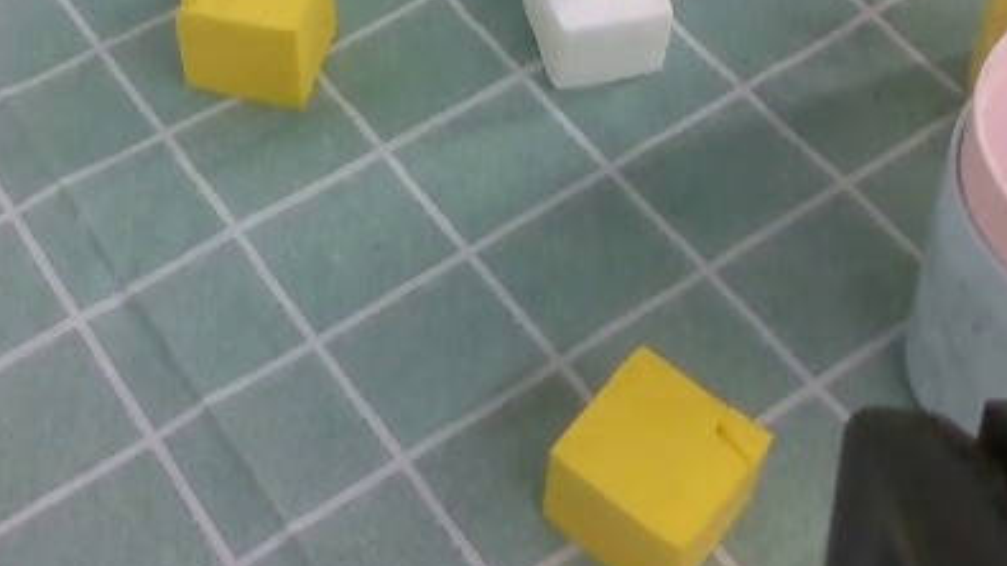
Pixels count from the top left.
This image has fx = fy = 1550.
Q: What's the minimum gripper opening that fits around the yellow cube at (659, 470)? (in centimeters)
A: Maybe 4.2 centimeters.
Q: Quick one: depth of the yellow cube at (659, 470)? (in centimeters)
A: 33.8 centimeters.
